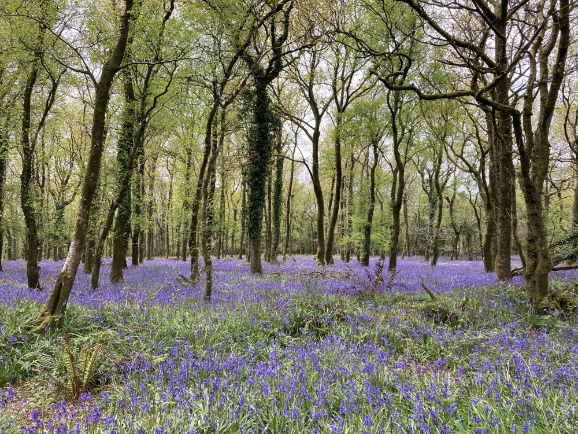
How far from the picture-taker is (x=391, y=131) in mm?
14391

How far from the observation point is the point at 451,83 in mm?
12148

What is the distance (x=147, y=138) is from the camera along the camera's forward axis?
651 inches

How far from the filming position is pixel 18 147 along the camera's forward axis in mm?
8414

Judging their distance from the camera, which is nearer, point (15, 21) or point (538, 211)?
point (538, 211)

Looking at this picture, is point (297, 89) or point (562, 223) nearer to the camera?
point (562, 223)

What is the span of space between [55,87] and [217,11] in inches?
223

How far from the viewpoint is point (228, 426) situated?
241cm

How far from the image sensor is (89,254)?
12.0m

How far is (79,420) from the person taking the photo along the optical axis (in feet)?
8.32

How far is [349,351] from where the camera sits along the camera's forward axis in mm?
3871

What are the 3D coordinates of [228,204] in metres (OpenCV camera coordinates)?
(-8.54, -1.74, 36.56)

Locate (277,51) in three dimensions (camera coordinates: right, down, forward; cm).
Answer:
(-52, -733, 1155)

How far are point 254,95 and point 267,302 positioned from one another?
10794mm

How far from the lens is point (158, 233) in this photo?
40312 millimetres

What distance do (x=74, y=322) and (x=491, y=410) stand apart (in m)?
6.10

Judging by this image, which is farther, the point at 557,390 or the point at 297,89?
the point at 297,89

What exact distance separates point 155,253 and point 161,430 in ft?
154

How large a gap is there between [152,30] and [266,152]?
6.65 metres

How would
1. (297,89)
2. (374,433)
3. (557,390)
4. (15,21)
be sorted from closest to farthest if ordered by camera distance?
1. (374,433)
2. (557,390)
3. (15,21)
4. (297,89)

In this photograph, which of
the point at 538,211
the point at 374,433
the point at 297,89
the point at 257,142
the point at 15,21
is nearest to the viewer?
the point at 374,433

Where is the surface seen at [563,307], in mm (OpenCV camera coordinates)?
(5652, 1860, 5371)

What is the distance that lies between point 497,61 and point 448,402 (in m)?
9.27
